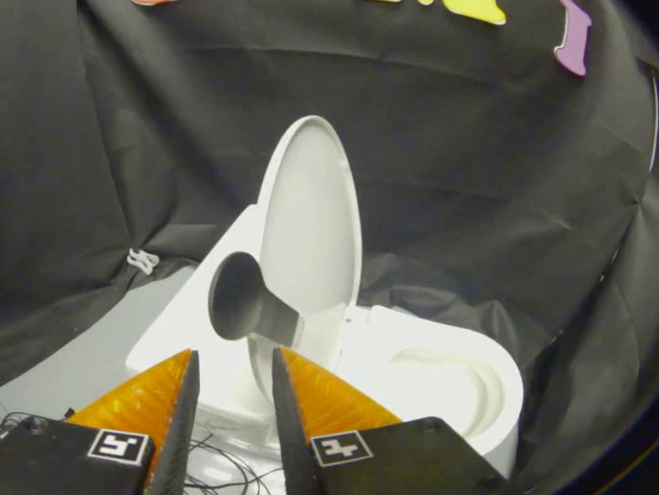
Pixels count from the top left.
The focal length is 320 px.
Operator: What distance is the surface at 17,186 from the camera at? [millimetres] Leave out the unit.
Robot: 584
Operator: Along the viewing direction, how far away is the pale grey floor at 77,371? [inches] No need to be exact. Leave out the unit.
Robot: 27
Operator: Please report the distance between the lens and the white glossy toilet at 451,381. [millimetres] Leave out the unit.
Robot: 612
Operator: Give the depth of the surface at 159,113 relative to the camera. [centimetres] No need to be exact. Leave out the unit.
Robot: 85
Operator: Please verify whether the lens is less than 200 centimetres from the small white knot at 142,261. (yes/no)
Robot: Yes.
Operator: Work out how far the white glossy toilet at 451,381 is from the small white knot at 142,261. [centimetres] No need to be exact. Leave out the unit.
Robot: 117
